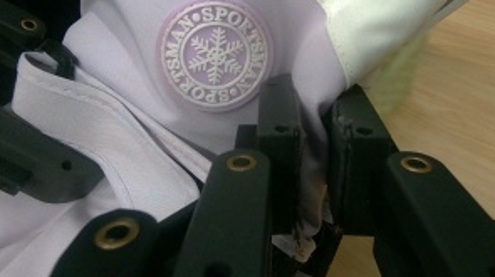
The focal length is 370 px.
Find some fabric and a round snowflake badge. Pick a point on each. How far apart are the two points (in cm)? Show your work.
Fabric: at (312, 141), depth ≈ 9.4 cm
Round snowflake badge: at (215, 51), depth ≈ 9.0 cm
Offset across the image ≈ 3.3 cm
Depth offset = 9.4 − 9.0 = 0.4 cm
Straight-line distance = √(offset across the image² + depth offset²) = √(3.3² + 0.4²) = 3.3 cm
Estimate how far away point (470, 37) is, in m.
0.340
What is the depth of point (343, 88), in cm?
9.2
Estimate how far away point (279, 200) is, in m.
0.077
